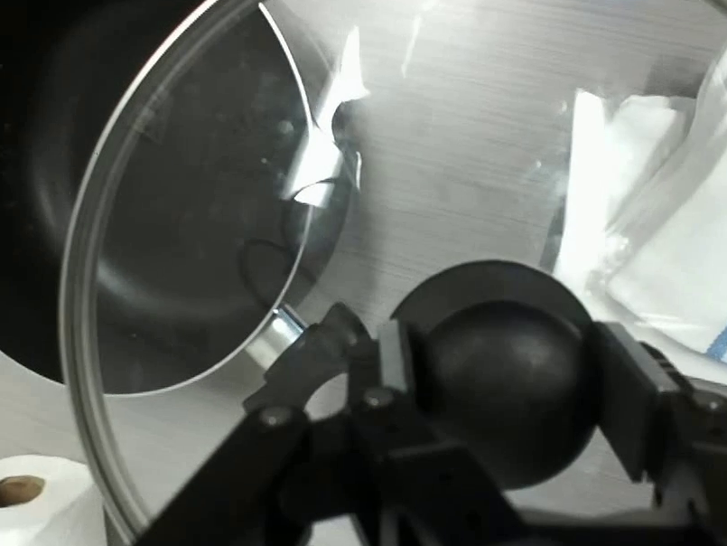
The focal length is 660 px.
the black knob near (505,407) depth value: 15.1 centimeters.
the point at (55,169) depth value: 46.1 centimeters.
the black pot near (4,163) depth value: 44.3 centimeters.
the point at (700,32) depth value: 35.9 centimeters.
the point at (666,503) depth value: 12.2 centimeters.
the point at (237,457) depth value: 10.6 centimeters.
